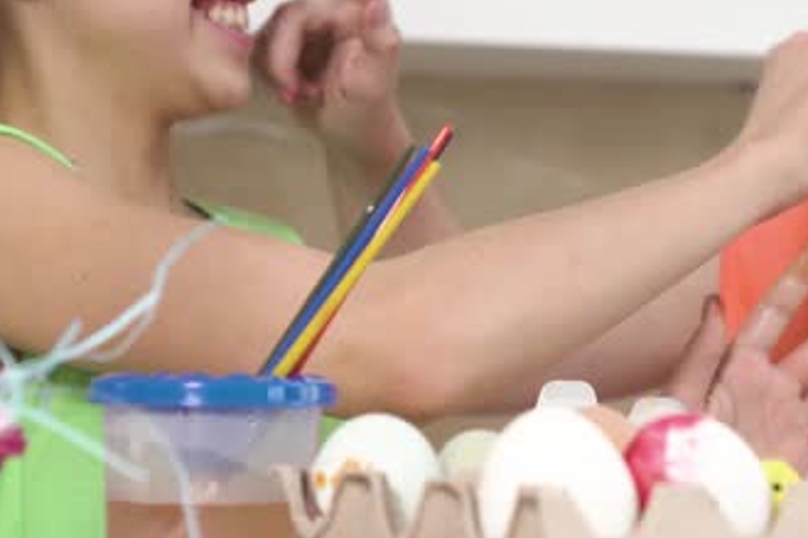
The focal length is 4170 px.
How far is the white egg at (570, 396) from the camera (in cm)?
141.8
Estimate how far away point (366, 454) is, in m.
1.304
